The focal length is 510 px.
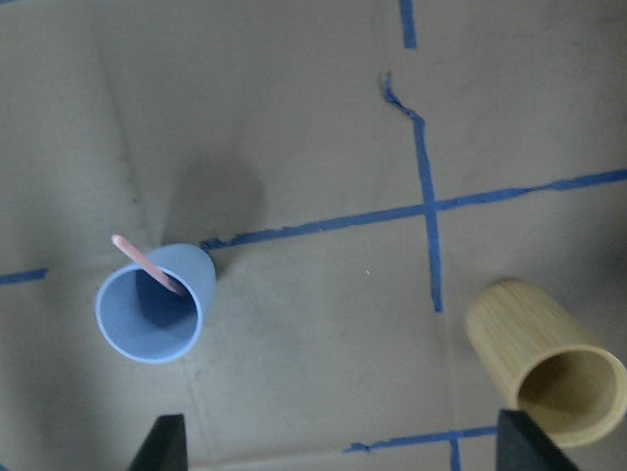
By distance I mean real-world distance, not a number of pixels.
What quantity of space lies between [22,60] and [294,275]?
0.970 feet

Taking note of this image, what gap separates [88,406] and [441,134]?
43.6 centimetres

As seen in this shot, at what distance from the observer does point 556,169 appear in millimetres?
434

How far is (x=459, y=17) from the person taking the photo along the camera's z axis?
40.3cm

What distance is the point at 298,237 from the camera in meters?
0.457

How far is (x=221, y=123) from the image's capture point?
1.415 ft

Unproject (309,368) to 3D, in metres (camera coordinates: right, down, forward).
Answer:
(-0.004, 0.130, 0.494)

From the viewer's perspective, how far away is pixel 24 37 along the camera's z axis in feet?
1.365

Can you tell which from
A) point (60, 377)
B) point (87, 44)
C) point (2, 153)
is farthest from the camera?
point (60, 377)

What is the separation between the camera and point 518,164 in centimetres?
43.4

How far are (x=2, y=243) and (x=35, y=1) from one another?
0.216m

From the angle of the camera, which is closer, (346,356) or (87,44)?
(87,44)

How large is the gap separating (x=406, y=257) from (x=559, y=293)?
14.4cm

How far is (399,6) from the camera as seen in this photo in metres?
0.402

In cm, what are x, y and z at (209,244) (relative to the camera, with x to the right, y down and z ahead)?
(-9.5, 0.8, 46.2)

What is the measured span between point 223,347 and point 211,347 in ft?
0.039

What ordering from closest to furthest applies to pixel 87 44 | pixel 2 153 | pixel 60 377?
pixel 87 44, pixel 2 153, pixel 60 377

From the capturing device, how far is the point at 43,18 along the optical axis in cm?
41.1

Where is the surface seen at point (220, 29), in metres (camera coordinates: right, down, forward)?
(-0.076, -0.167, 0.410)

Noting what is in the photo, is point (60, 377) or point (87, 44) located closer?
point (87, 44)

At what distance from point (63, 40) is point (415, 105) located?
0.297 meters

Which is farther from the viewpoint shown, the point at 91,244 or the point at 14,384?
the point at 14,384

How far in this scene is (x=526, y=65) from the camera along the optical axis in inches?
16.21
